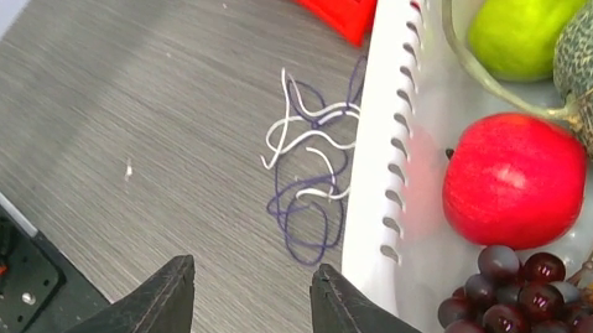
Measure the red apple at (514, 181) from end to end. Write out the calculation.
Physical size ≈ 7.0 cm
Edge pixels: (506, 244), (523, 115)
Size in the image = √((523 − 506)² + (244 − 115)²) = 130 px
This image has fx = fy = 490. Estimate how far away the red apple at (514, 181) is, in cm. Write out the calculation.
Depth = focal length × physical size ÷ size in the image = 490 × 7.0 ÷ 130 = 26.4 cm
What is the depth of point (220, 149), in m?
0.420
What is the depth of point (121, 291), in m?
0.413
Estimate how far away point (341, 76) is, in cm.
39.7
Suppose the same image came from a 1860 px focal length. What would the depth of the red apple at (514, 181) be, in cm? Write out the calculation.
Depth = focal length × physical size ÷ size in the image = 1860 × 7.0 ÷ 130 = 100.2 cm
